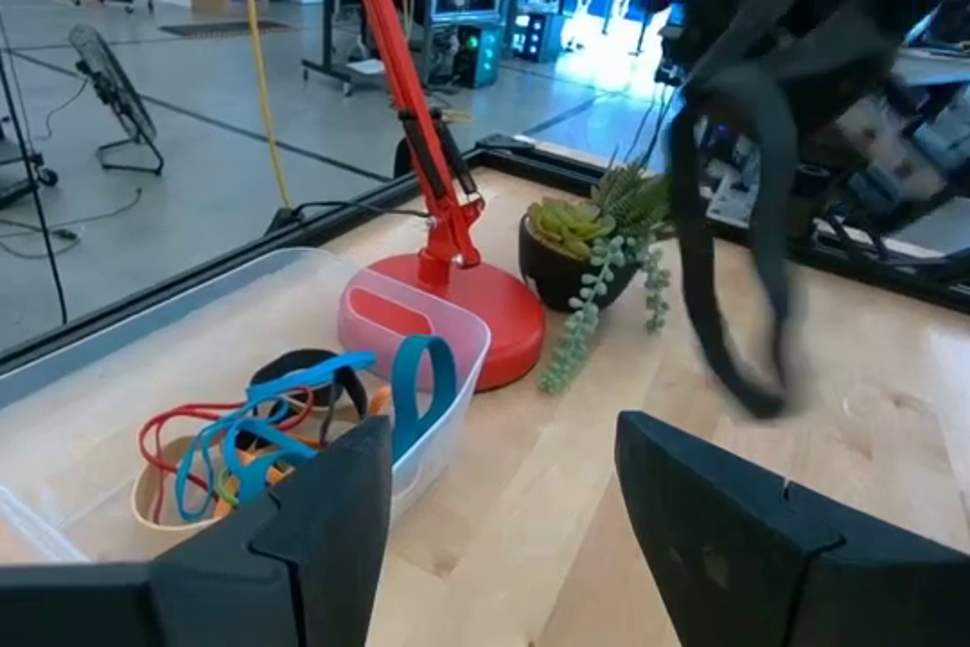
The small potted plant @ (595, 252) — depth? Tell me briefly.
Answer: The distance between the lens and the small potted plant @ (595, 252) is 17 in.
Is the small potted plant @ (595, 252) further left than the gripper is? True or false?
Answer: false
